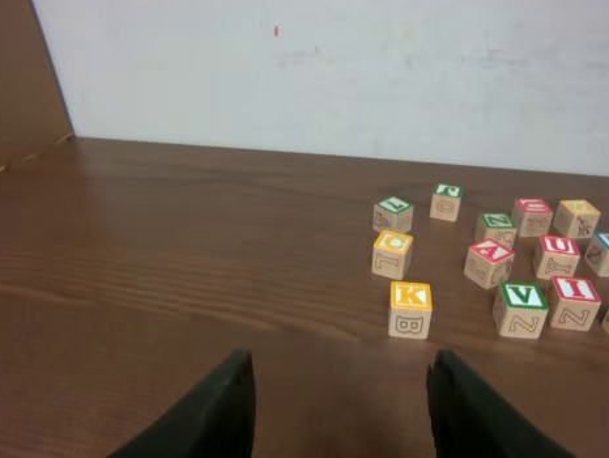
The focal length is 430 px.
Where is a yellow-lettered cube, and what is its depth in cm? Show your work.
Location: (409, 312)
Edge pixels: (411, 283), (411, 338)
Span in pixels = 338 - 283 = 55 px
Physical span: about 4.1 cm
Distance from the camera = focal length * physical span / span in pixels = 430 * 4.1 / 55 = 32.1 cm
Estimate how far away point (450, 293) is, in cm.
36.7
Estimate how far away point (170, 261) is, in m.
0.40
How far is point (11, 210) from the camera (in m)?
0.48
